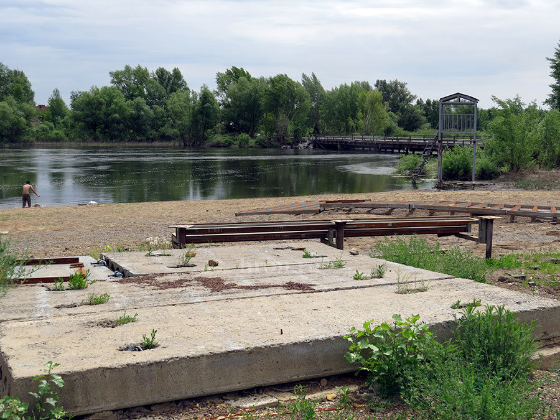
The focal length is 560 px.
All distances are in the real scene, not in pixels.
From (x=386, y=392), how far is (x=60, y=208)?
18.7m

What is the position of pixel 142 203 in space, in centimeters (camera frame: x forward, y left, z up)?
(2267, 557, 25)

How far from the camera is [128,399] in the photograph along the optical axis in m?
3.71

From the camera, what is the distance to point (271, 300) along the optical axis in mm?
5480

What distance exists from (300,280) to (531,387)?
293 cm

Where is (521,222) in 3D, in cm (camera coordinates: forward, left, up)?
(1416, -613, -32)

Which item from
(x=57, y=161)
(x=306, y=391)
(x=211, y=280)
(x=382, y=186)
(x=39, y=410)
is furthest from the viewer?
(x=57, y=161)

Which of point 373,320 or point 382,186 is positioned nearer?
point 373,320

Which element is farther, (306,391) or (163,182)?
(163,182)

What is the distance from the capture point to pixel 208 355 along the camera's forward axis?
12.9 ft

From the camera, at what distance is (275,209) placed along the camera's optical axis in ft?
54.4

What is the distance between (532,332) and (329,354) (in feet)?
6.63

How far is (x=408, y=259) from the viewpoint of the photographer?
786 centimetres

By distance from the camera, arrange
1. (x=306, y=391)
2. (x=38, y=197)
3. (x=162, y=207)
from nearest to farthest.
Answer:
(x=306, y=391) < (x=162, y=207) < (x=38, y=197)

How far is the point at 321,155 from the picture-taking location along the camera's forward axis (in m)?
68.7

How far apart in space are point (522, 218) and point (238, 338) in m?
12.4

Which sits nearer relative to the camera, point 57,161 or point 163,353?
point 163,353

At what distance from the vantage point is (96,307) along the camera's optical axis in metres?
5.20

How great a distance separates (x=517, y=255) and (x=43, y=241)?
946 centimetres

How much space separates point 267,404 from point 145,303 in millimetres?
1974

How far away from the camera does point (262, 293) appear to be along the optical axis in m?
5.79

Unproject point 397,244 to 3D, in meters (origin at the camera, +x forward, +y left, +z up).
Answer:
(9.76, -2.05, -0.60)

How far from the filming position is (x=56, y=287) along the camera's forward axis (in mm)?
5906
